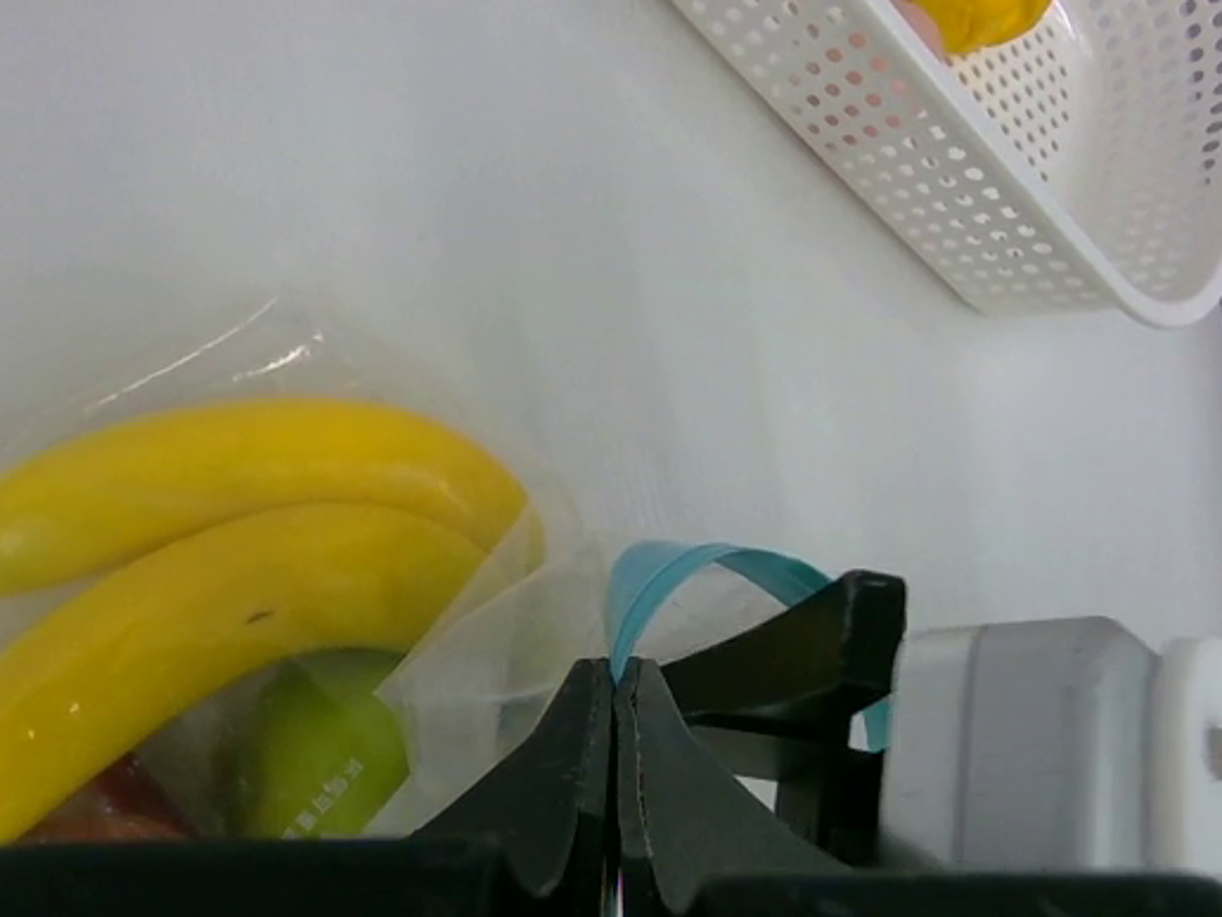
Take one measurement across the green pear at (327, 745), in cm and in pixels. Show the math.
Physical size ≈ 4.4 cm
Endpoints: (238, 745), (403, 745)
Size in the image = 403 − 238 = 165 px
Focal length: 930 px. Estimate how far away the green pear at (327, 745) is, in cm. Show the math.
Distance = focal length × physical size ÷ size in the image = 930 × 4.4 ÷ 165 = 24.8 cm
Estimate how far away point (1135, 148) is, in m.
0.474
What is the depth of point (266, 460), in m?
0.227
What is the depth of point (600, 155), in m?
0.337
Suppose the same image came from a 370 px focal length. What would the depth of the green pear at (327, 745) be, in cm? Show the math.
Distance = focal length × physical size ÷ size in the image = 370 × 4.4 ÷ 165 = 9.9 cm
